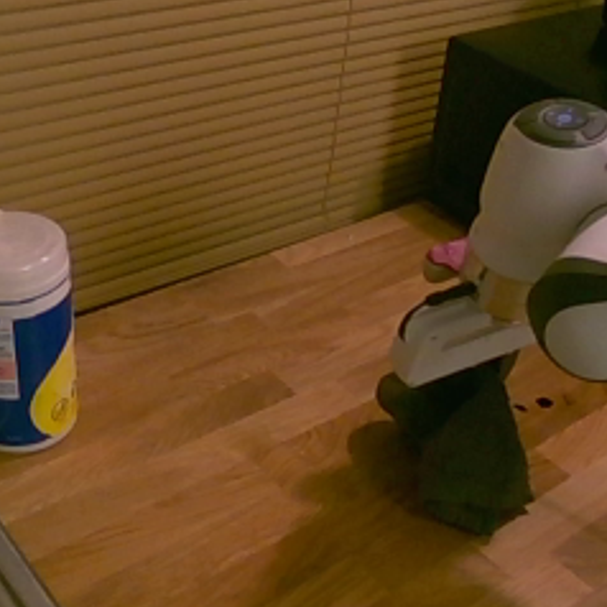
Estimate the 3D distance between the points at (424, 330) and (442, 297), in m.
0.032
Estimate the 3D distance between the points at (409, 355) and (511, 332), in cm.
9.9
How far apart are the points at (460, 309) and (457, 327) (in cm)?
1.5
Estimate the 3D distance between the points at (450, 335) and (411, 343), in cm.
3.2
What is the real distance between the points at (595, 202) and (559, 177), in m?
0.041
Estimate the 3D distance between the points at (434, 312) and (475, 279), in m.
0.043
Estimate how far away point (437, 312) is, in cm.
84.2
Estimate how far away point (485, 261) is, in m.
0.815
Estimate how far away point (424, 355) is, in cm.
85.5
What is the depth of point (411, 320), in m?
0.836
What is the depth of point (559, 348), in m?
0.702
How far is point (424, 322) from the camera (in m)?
0.841
